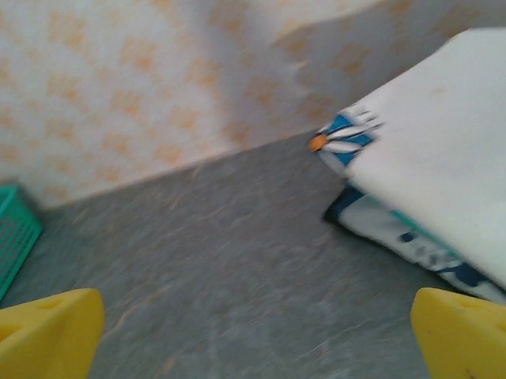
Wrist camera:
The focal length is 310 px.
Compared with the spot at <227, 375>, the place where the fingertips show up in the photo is higher.
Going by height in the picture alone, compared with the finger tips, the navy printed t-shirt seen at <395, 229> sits higher.
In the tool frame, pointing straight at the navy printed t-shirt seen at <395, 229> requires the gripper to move down.
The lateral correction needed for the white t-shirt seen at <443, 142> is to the right.
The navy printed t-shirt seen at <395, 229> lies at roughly 30.0 cm from the camera.
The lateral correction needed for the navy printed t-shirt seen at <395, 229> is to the right.
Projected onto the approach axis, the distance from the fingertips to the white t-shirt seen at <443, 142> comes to 15.7 cm.
